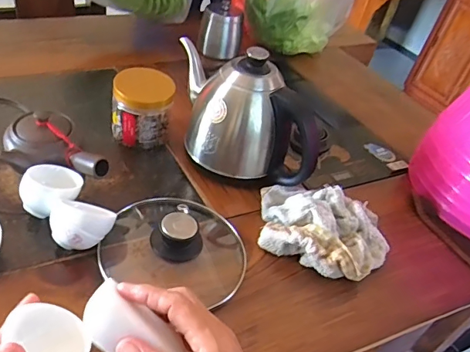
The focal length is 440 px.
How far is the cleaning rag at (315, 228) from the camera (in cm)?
51.8
